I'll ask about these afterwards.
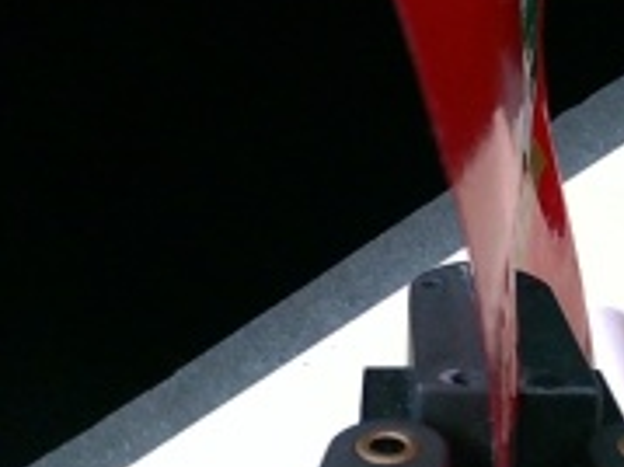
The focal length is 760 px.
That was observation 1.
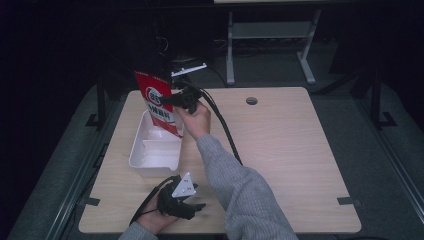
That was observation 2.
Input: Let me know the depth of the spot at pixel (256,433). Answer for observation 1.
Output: Its depth is about 15.1in.
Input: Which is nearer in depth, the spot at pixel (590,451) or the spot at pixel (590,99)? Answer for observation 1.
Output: The nearer one is the spot at pixel (590,451).
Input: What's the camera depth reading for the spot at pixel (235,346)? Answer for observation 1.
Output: It's 46.3in away.
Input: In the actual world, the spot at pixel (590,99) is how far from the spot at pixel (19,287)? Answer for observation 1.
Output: Close to 39.5in.
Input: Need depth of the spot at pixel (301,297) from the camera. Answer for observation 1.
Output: That's 46.9in.
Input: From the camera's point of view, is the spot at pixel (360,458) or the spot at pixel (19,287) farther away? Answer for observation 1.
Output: The spot at pixel (19,287) lies farther out.
